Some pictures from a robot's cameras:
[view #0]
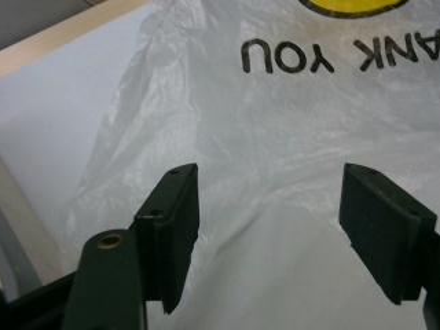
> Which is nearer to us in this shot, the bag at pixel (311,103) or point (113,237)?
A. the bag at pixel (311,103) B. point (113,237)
B. point (113,237)
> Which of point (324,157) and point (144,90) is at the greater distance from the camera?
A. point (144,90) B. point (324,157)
A. point (144,90)
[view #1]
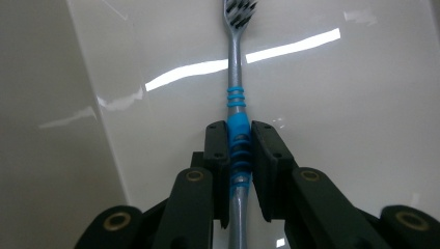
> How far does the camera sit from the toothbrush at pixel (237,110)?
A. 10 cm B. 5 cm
A. 10 cm
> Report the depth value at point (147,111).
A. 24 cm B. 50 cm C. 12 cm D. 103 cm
C. 12 cm
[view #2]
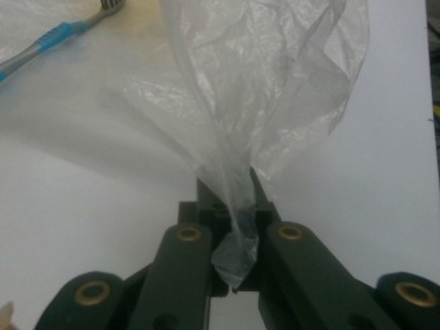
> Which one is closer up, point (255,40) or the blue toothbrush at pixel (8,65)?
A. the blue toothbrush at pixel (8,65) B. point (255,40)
B. point (255,40)
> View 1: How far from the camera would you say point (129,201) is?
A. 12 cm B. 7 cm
A. 12 cm
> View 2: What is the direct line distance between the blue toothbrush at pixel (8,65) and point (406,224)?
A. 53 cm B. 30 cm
B. 30 cm
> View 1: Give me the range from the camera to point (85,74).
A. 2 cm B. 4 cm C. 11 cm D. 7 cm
C. 11 cm
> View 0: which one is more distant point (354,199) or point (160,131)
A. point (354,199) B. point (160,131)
B. point (160,131)
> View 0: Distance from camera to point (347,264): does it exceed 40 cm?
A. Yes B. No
B. No
